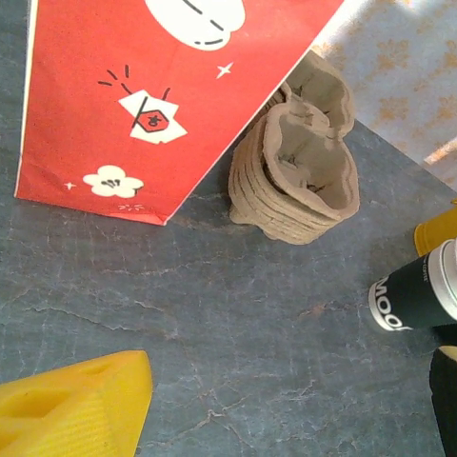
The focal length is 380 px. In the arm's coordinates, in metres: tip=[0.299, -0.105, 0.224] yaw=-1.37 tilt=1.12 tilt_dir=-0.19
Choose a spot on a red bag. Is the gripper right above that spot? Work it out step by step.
Red bag: at (143, 88)
Going straight down, the gripper lands at: (88, 416)
Gap right in the image ≈ -0.042 m, ignoring height (the point only appears right of the landing spot because of the viewpoint)
Gap up in the image ≈ 0.137 m
Image right, in the arm's axes = (cos(yaw), sin(yaw)) = (cos(-1.37), sin(-1.37)) = (0.199, -0.980)
Image up, in the arm's axes = (-sin(yaw), cos(yaw)) = (0.980, 0.199)
Move = gap right × image right + gap up × image up = -0.042 × (0.199, -0.980) + 0.137 × (0.980, 0.199) = (0.126, 0.068) m
Target = tip + move = (0.299, -0.105) + (0.126, 0.068) = (0.425, -0.037) m
Distance to move = √(0.126² + 0.068²) = 0.143 m
Lined up (within 0.02 m)? 0.143 ≥ 0.02, so no
